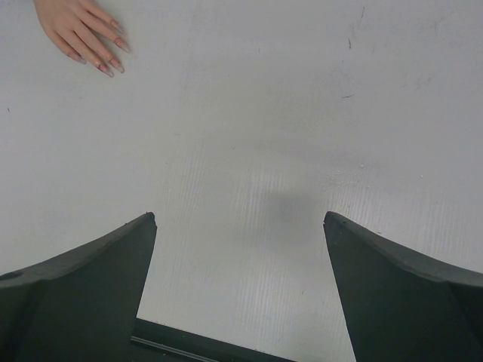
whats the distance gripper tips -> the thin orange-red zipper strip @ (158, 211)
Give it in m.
This photo doesn't show any thin orange-red zipper strip.
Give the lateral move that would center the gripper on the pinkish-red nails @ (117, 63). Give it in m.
0.182 meters to the left.
